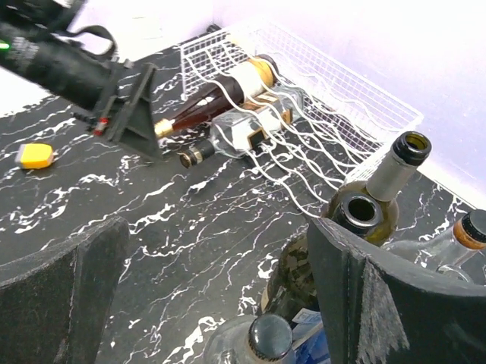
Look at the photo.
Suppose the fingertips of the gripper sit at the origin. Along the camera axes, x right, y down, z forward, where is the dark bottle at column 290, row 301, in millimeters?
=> (60, 93, 164)
